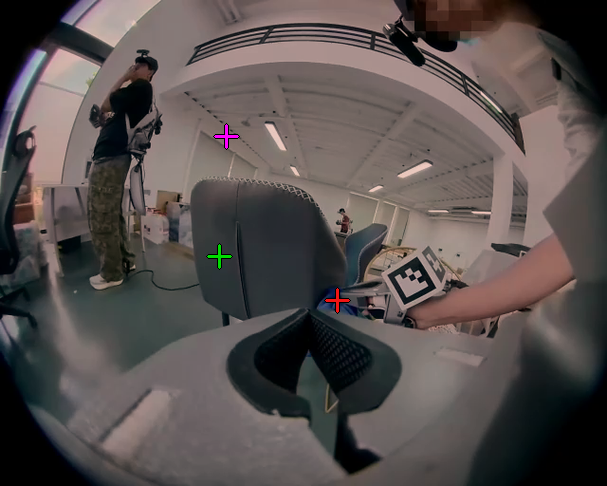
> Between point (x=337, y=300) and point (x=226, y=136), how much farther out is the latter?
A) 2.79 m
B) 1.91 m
A
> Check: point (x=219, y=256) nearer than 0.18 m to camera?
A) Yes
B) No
B
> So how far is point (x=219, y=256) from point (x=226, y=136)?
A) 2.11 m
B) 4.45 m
B
